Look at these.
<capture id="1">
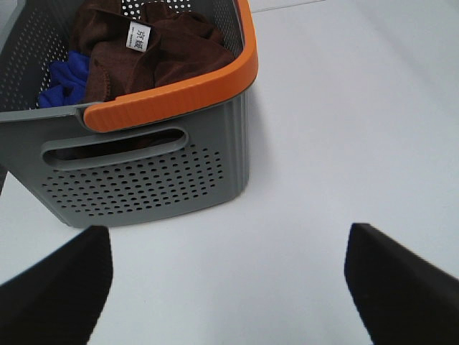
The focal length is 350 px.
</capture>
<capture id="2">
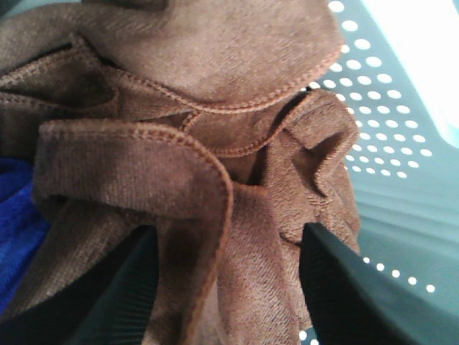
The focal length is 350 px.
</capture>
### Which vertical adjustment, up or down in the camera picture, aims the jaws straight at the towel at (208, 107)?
Up.

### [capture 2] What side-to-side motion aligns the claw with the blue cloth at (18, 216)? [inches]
Left by 2.6 in.

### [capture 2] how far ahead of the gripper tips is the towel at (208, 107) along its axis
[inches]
About 1.6 in.

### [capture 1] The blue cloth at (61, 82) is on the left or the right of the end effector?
Left.

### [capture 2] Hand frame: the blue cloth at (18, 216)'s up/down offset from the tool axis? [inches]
Up by 0.6 in.

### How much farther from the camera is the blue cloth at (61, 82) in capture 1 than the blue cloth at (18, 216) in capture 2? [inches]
13.7 in.

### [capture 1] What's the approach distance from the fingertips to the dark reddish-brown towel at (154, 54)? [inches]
About 14.1 in.

